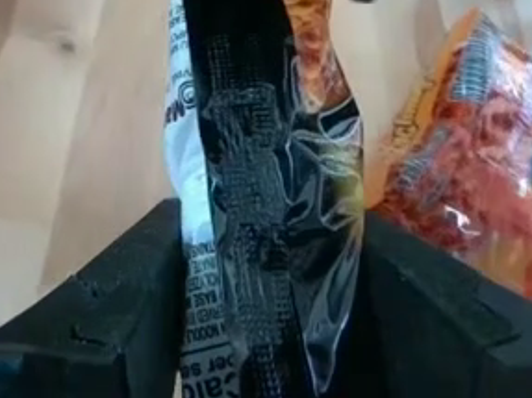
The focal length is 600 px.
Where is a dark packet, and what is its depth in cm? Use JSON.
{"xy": [254, 319], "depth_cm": 8.2}
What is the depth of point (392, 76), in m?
0.285
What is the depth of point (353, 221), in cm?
8.7
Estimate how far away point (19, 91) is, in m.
0.212
